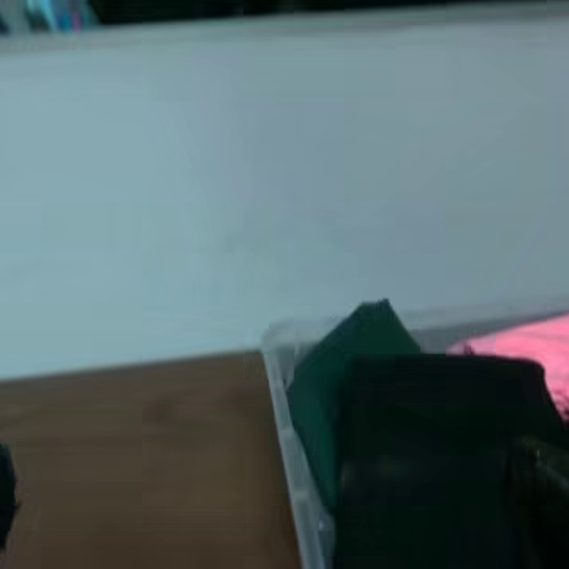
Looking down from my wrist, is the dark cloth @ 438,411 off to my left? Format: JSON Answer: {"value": false}
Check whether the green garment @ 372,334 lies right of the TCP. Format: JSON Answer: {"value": true}
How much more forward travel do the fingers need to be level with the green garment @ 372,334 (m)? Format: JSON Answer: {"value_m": 0.277}
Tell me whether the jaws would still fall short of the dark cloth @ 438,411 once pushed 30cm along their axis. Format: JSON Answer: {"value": false}
